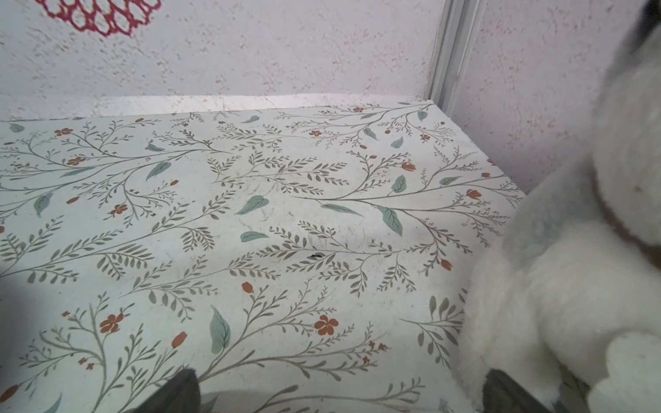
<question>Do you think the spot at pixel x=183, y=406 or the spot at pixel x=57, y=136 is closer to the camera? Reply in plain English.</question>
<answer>The spot at pixel x=183, y=406, it seems.</answer>
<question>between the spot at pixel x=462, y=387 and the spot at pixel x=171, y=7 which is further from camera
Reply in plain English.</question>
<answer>the spot at pixel x=171, y=7</answer>
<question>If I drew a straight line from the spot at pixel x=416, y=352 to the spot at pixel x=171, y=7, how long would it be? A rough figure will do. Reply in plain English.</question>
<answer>About 47 centimetres apart.</answer>
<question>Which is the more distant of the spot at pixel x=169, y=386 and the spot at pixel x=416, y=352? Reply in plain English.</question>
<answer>The spot at pixel x=416, y=352 is the more distant one.</answer>
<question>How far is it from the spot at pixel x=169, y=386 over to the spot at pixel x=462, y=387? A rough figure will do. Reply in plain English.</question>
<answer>Roughly 16 centimetres in a straight line.</answer>
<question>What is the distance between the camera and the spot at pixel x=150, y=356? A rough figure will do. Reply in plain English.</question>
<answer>Somewhere near 18 centimetres.</answer>
